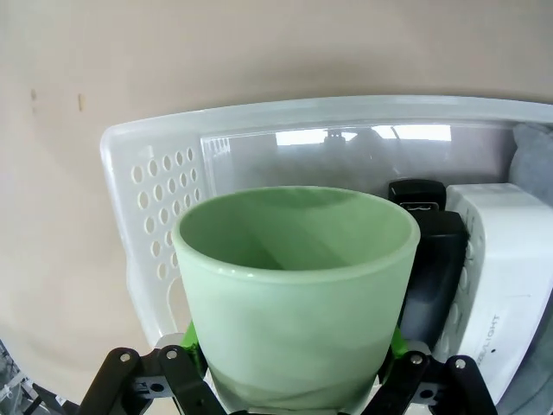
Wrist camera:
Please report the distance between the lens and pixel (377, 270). around 67 mm
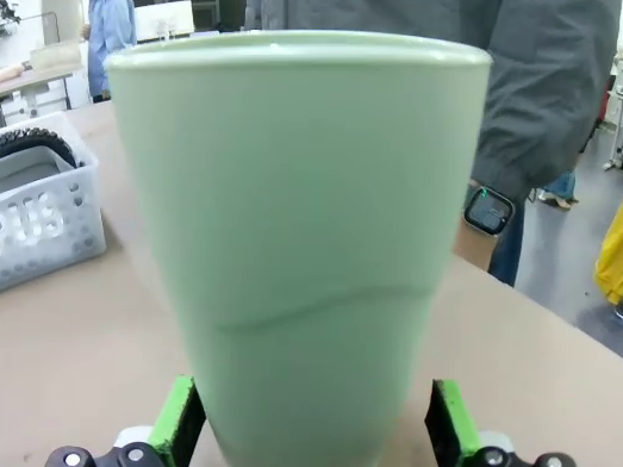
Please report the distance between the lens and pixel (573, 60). around 283 mm
